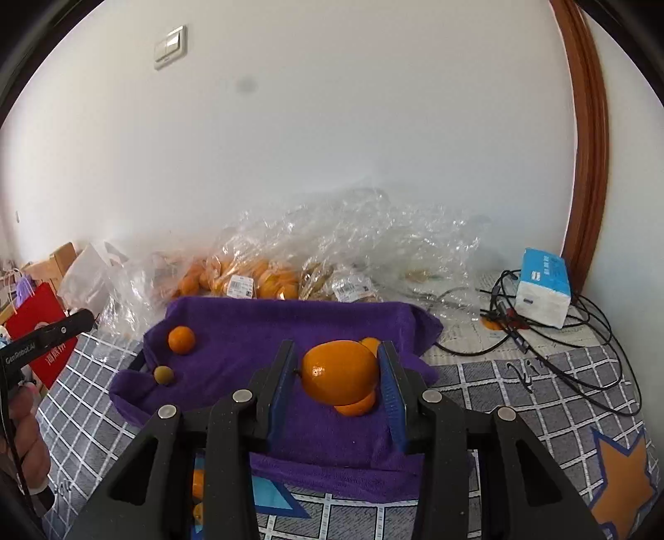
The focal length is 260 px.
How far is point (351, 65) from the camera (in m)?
0.299
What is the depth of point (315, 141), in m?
0.372
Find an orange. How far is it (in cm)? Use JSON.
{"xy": [338, 372], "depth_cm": 10.0}
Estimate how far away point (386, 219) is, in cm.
35.6
